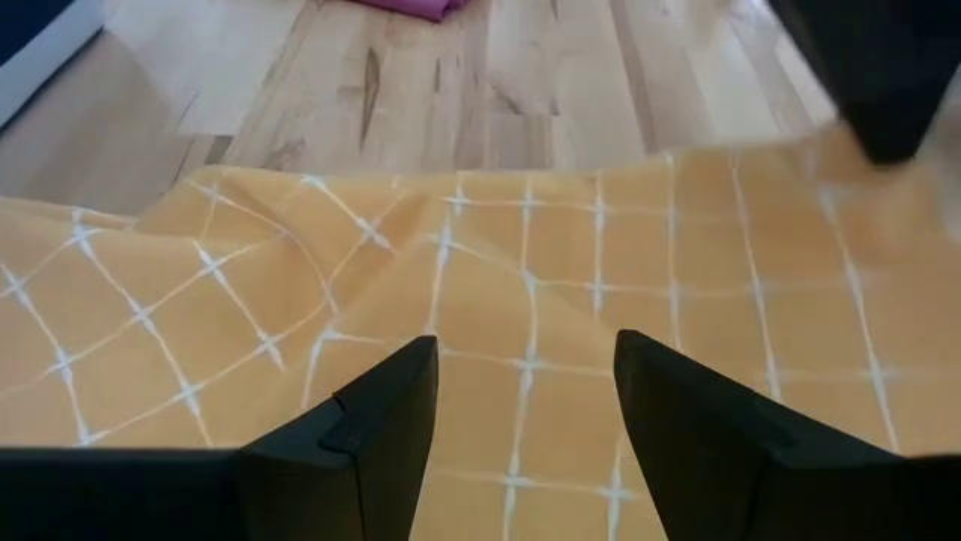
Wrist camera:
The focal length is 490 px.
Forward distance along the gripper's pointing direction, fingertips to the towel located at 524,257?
10.7 cm.

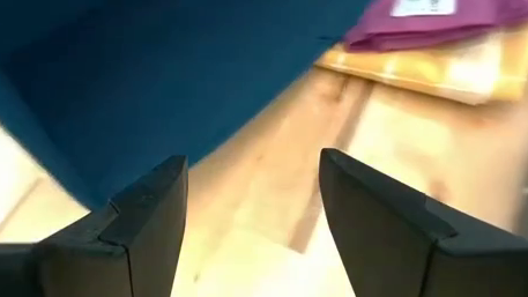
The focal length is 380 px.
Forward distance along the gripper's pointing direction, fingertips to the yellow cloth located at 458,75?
11.2 cm.

